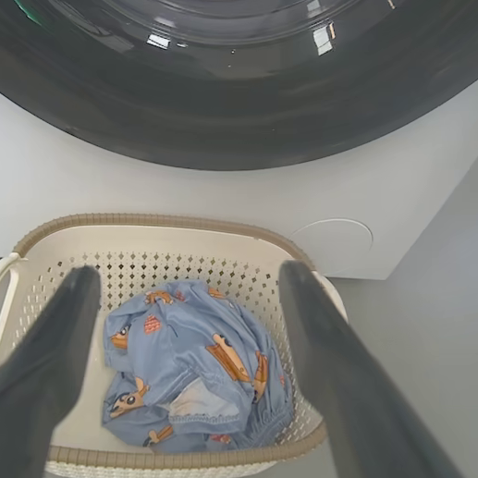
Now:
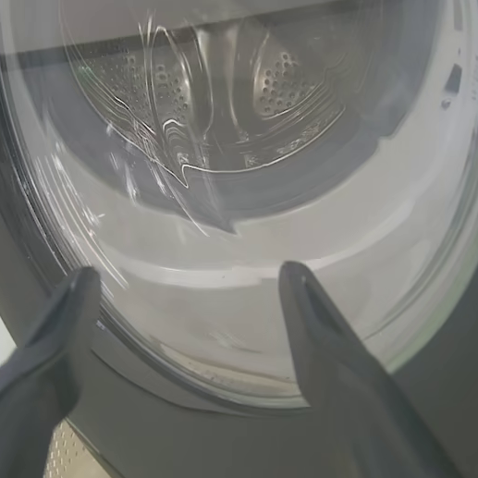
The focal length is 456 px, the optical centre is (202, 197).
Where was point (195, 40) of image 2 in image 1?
out of view
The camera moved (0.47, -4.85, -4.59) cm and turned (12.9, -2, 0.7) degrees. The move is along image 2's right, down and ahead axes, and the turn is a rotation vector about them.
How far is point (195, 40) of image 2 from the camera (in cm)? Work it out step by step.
In image 1: out of view, so can't triangulate
Depth ≈ 37.7 cm
